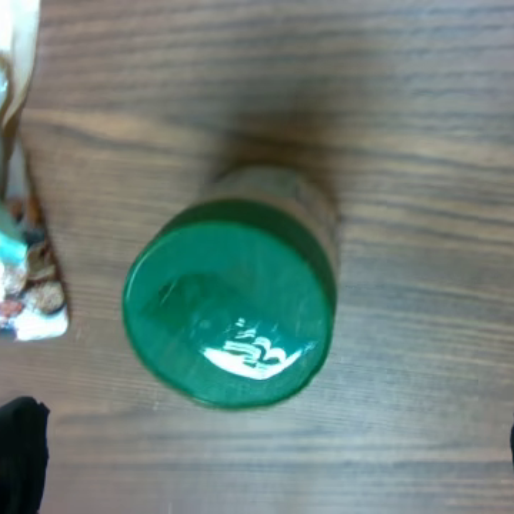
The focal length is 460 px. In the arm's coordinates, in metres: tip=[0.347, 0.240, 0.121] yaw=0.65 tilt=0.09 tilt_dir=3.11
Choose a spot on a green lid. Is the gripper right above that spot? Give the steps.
Green lid: pixel (230, 303)
Going straight down, the gripper lands at: (301, 319)
Error right in the image ≈ -0.021 m
Error up in the image ≈ 0.004 m
Image right, in the arm's axes = (cos(yaw), sin(yaw)) = (cos(0.65), sin(0.65)) = (0.796, 0.605)
Image up, in the arm's axes = (-sin(yaw), cos(yaw)) = (-0.605, 0.796)
Move = error right · image right + error up · image up = -0.021 · (0.796, 0.605) + 0.004 · (-0.605, 0.796) = (-0.019, -0.010) m
Goal = tip + move = (0.347, 0.240) + (-0.019, -0.010) = (0.328, 0.230) m
Distance to move = √((-0.019)² + (-0.010)²) = 0.021 m
Lined up (within 0.02 m)? 0.021 ≥ 0.02, so no
